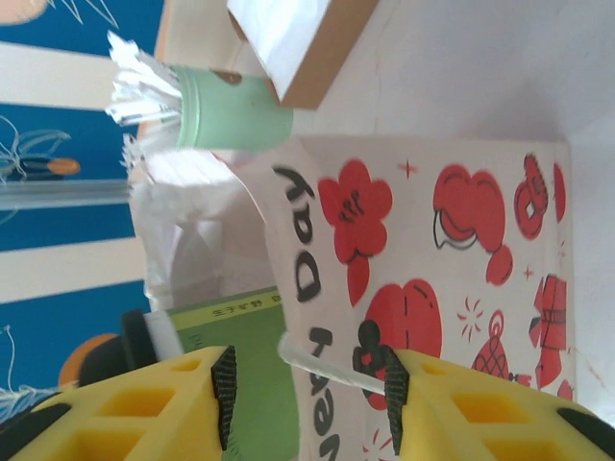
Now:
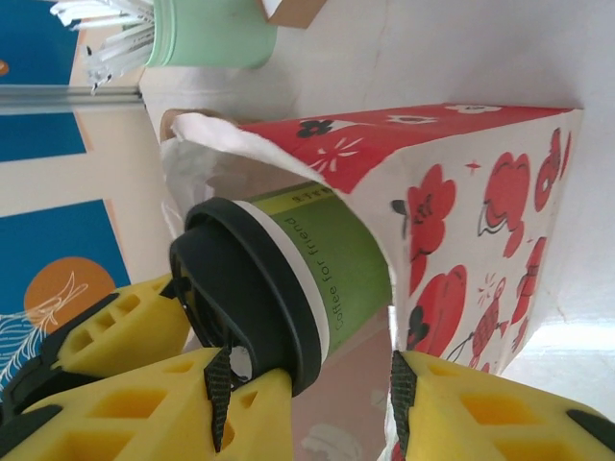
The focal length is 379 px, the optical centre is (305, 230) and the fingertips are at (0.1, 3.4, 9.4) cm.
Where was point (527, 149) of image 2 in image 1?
[487, 166]
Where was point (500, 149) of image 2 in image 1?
[444, 158]
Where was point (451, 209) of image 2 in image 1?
[389, 211]
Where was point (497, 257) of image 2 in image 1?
[476, 281]
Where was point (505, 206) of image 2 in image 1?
[471, 222]
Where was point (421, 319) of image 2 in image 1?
[377, 338]
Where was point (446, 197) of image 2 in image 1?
[379, 197]
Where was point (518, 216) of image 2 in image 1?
[496, 237]
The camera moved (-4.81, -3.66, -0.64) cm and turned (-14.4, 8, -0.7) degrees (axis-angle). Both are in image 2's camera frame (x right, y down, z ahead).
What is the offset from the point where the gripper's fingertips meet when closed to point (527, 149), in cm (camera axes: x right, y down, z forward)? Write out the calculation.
Match in image 1: (487, 166)
Lens distortion: small
Corrected for the turn = (487, 166) rotated by (14.4, -8, 0.7) degrees = (438, 70)
Shift in x = 438 - 527 = -89 px
Pixels from centre = 438 - 305 = 133 px
Depth = (focal length · move right - pixels from centre · move ahead) / shift = (379 · (-4.81) - 133 · (-0.64)) / (-89) = (-1822.99 - (-85.12)) / (-89) = -1737.87 / (-89) = 19.5 cm
Right of the camera = (x - centre x) · depth / focal length = (527 - 305) · 19.5 / 379 = 11.4 cm
Down from the camera = (y - centre y) · depth / focal length = (149 - 230) · 19.5 / 379 = -4.2 cm
From the fingertips = (right, down, depth) - fingertips = (11.4, -4.2, 19.5) - (0.1, 3.4, 9.4) = (11.3, -7.6, 10.1) cm
Between the fingers? no
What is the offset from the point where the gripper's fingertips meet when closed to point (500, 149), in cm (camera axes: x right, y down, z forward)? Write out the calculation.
Match in image 1: (444, 158)
Lens distortion: small
Corrected for the turn = (444, 158) rotated by (14.4, -8, 0.7) degrees = (397, 59)
Shift in x = 397 - 500 = -103 px
Pixels from centre = 397 - 305 = 92 px
Depth = (focal length · move right - pixels from centre · move ahead) / shift = (379 · (-4.81) - 92 · (-0.64)) / (-103) = (-1822.99 - (-58.88)) / (-103) = -1764.11 / (-103) = 17.1 cm
Right of the camera = (x - centre x) · depth / focal length = (500 - 305) · 17.1 / 379 = 8.8 cm
Down from the camera = (y - centre y) · depth / focal length = (149 - 230) · 17.1 / 379 = -3.7 cm
From the fingertips = (right, down, depth) - fingertips = (8.8, -3.7, 17.1) - (0.1, 3.4, 9.4) = (8.7, -7.1, 7.7) cm
Between the fingers? no
